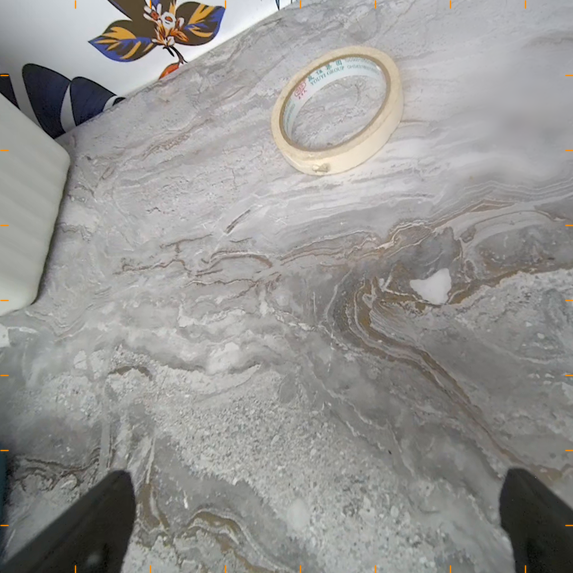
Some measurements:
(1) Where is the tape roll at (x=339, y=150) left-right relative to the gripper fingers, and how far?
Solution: Right: 9 mm.
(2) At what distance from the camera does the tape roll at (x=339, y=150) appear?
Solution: 249 mm.
